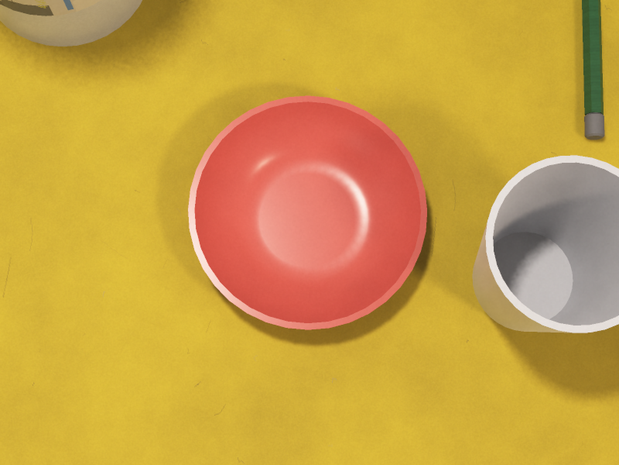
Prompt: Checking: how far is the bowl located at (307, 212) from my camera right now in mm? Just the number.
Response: 544

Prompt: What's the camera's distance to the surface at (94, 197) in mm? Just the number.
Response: 547

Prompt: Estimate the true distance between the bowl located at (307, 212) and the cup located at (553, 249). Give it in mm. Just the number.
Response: 121

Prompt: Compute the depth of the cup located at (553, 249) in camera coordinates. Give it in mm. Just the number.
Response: 544

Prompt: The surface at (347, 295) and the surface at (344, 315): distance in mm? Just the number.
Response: 16

